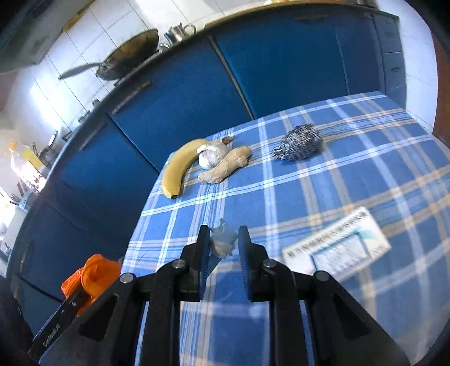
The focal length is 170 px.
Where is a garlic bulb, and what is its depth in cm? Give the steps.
Pixel: (211, 153)
Opposite edges: (199, 164), (222, 142)
Size in pixels = √((222 − 199)² + (164 − 142)²) = 32 px
True size ≈ 5.4 cm
Distance from the camera = focal length × true size ÷ size in pixels = 170 × 5.4 ÷ 32 = 28.7 cm
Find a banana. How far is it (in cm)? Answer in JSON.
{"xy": [185, 155], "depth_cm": 32.7}
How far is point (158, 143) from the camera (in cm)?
51.9
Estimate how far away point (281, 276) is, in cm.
6.9
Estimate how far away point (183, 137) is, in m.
0.53
